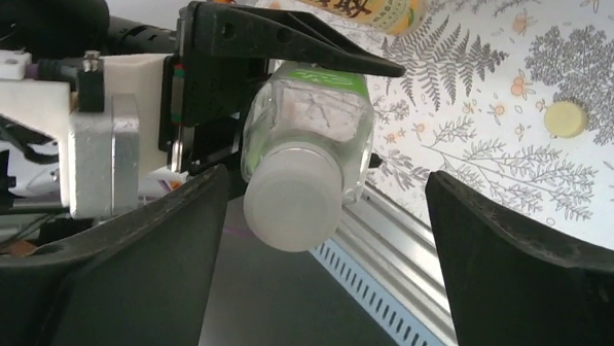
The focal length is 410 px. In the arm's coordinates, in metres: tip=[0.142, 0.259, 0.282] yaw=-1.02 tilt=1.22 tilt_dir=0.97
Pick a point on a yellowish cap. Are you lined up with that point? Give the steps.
Yellowish cap: pixel (565, 117)
Spot straight below the gripper: (326, 176)
Error right in the picture ~ -0.002 m
Error up in the picture ~ 0.054 m
Picture right, in the arm's axes = (cos(yaw), sin(yaw)) = (cos(-1.02), sin(-1.02)) = (0.523, -0.852)
Picture up, in the arm's axes = (-sin(yaw), cos(yaw)) = (0.852, 0.523)
Move = error right * picture right + error up * picture up = -0.002 * (0.523, -0.852) + 0.054 * (0.852, 0.523) = (0.045, 0.030) m
Target = tip + move = (0.142, 0.259) + (0.045, 0.030) = (0.187, 0.289) m
Distance to move = sqrt(0.045**2 + 0.030**2) = 0.054 m
Lined up (within 0.02 m)? 0.054 >= 0.02, so no
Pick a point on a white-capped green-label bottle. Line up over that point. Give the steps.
White-capped green-label bottle: pixel (310, 119)
Spot straight below the gripper: (326, 176)
Error right in the picture ~ -0.011 m
Error up in the picture ~ 0.022 m
Picture right, in the arm's axes = (cos(yaw), sin(yaw)) = (cos(-1.02), sin(-1.02)) = (0.523, -0.852)
Picture up, in the arm's axes = (-sin(yaw), cos(yaw)) = (0.852, 0.523)
Move = error right * picture right + error up * picture up = -0.011 * (0.523, -0.852) + 0.022 * (0.852, 0.523) = (0.013, 0.021) m
Target = tip + move = (0.142, 0.259) + (0.013, 0.021) = (0.155, 0.280) m
Distance to move = sqrt(0.013**2 + 0.021**2) = 0.025 m
Lined up before the move (within 0.02 m)? 0.025 >= 0.02, so no
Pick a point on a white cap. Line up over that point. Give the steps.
White cap: pixel (294, 199)
Spot straight below the gripper: (326, 176)
Error right in the picture ~ 0.007 m (as if seen from straight overhead; perspective puts the point's pixel left of the landing spot)
Error up in the picture ~ -0.008 m
Picture right, in the arm's axes = (cos(yaw), sin(yaw)) = (cos(-1.02), sin(-1.02)) = (0.523, -0.852)
Picture up, in the arm's axes = (-sin(yaw), cos(yaw)) = (0.852, 0.523)
Move = error right * picture right + error up * picture up = 0.007 * (0.523, -0.852) + (-0.008) * (0.852, 0.523) = (-0.003, -0.010) m
Target = tip + move = (0.142, 0.259) + (-0.003, -0.010) = (0.139, 0.249) m
Distance to move = sqrt((-0.003)**2 + (-0.010)**2) = 0.010 m
Lined up before the move (within 0.02 m)? 0.010 < 0.02, so yes
